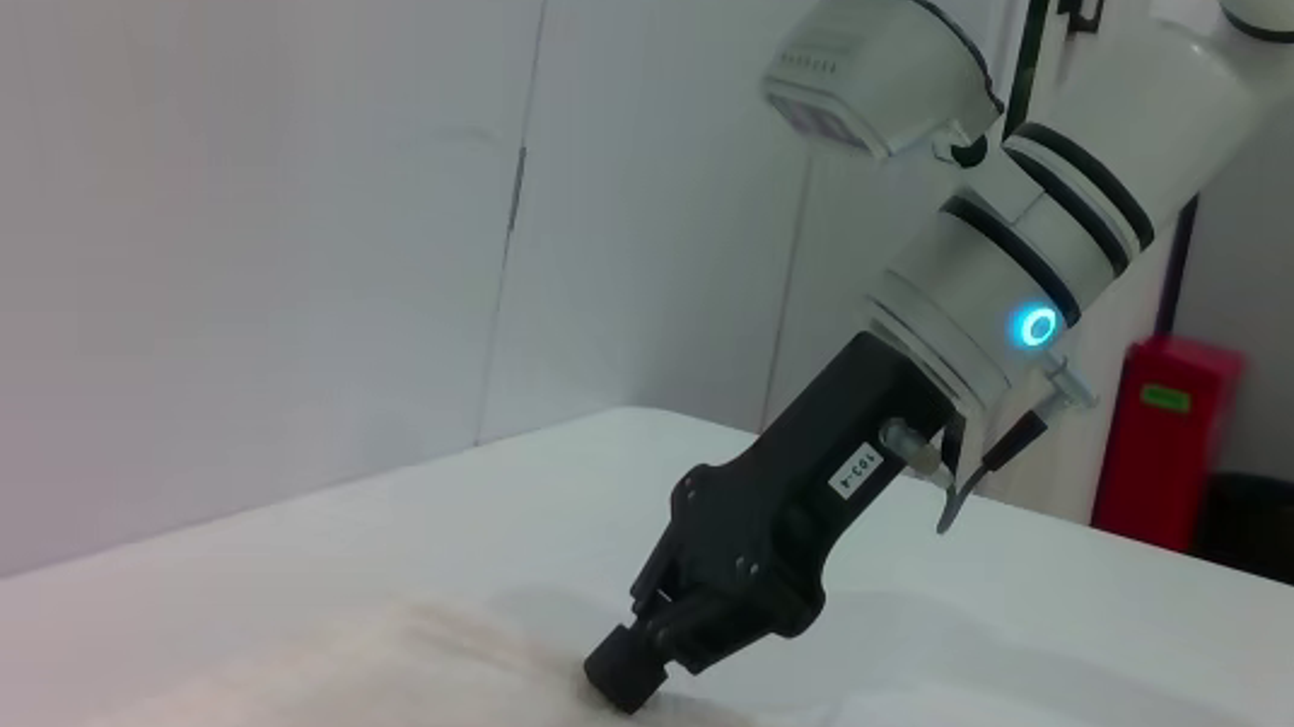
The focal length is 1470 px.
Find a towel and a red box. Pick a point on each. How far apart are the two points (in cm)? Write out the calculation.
Towel: pixel (365, 723), depth ≈ 45.4 cm
Red box: pixel (1167, 431), depth ≈ 294.4 cm
Difference in the image plane ≈ 95.4 cm
Depth difference = 294.4 − 45.4 = 249.0 cm
Distance = √(difference in the image plane² + depth difference²) = √(95.4² + 249.0²) = 266.6 cm
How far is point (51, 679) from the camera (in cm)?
45.5
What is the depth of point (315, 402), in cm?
64.4
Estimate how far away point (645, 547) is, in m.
0.667
